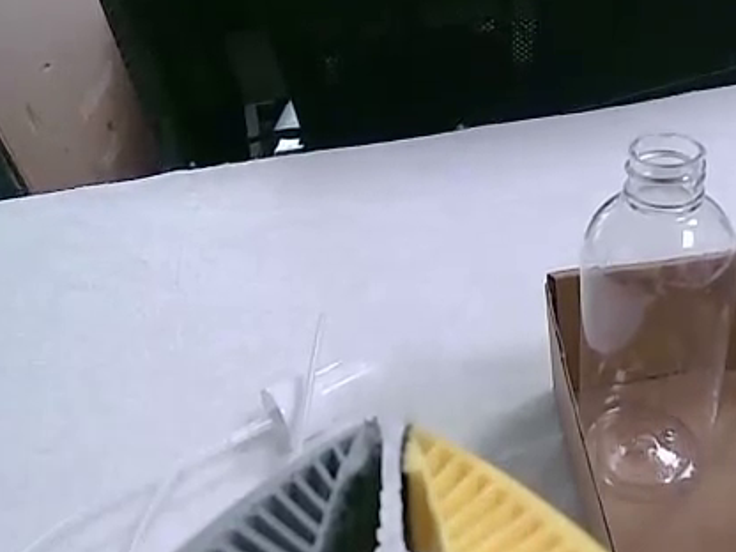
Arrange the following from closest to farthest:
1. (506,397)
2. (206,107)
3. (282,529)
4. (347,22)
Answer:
(282,529) → (506,397) → (347,22) → (206,107)

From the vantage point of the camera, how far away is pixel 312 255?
398mm

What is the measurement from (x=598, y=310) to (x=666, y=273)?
0.079 ft

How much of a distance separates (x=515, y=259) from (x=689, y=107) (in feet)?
0.568

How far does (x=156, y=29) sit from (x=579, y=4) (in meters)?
1.333

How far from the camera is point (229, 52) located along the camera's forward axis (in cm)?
197.7

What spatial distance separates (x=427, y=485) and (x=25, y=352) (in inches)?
11.95

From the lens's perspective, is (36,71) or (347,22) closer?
(347,22)

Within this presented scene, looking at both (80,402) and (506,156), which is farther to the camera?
(506,156)

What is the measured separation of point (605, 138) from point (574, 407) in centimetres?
24.9

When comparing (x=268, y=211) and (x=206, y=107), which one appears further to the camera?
(x=206, y=107)

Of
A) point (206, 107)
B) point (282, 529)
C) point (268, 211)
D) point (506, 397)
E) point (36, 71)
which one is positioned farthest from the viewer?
point (206, 107)

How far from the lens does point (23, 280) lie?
0.423 metres

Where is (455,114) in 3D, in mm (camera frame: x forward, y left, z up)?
(705, -78, 144)

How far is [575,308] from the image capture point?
0.269m

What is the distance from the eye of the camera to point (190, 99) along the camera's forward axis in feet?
6.196

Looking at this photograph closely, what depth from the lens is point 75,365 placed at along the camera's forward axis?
0.361 meters

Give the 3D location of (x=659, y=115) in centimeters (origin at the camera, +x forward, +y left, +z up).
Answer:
(45.1, -16.9, 9.3)

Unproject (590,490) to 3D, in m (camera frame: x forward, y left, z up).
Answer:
(0.224, -0.063, -0.062)

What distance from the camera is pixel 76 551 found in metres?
0.281

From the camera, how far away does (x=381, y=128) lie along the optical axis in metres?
0.728

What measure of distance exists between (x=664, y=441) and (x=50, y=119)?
3.902 feet

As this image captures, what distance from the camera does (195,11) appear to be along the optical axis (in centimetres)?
183.6
